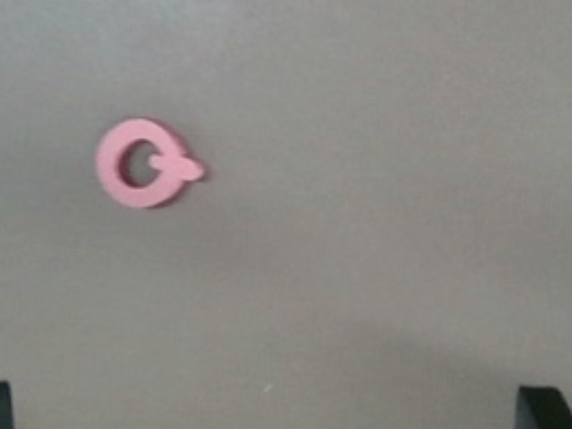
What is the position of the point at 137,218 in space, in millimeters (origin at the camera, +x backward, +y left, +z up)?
(-330, 56, -1)

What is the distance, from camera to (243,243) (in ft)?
1.067

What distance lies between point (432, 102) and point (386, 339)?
0.293ft

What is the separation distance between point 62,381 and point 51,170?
0.270 ft

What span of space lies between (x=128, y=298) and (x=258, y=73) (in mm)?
100

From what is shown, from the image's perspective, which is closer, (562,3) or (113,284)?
(562,3)

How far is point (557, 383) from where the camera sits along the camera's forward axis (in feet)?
1.027

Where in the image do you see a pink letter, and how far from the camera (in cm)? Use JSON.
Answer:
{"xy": [146, 163], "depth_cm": 32.7}

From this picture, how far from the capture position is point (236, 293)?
32.8 cm

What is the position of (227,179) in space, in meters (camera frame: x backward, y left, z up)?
(-0.323, 0.022, 0.014)

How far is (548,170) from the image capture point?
30.3 centimetres

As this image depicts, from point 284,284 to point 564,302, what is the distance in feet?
0.334

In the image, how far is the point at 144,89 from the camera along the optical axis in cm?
32.3

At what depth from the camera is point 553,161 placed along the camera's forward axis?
0.991 feet

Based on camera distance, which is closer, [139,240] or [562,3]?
[562,3]

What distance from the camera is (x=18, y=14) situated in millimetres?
327

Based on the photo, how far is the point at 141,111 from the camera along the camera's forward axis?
0.325m
